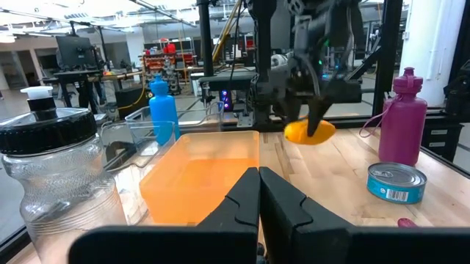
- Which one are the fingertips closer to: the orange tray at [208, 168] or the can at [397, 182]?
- The can.
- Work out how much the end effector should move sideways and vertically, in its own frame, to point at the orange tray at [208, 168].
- Left: 78 mm, down: 204 mm.
